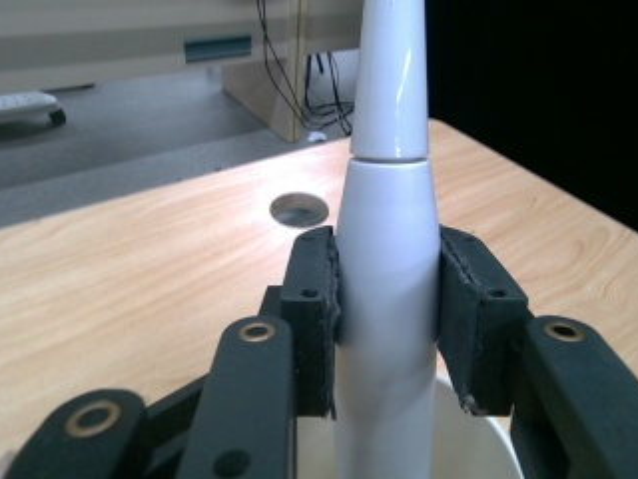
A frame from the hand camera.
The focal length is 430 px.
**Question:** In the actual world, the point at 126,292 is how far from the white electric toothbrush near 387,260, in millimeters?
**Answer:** 241 millimeters

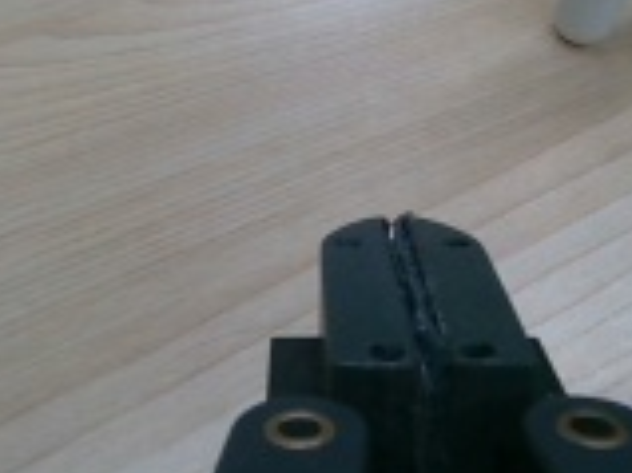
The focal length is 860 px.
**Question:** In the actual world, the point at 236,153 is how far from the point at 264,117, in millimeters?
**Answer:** 14 millimeters

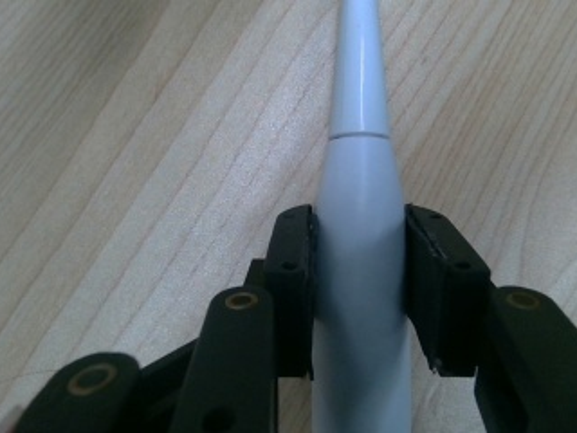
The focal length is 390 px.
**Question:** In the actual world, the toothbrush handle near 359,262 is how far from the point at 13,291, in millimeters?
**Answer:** 97 millimeters

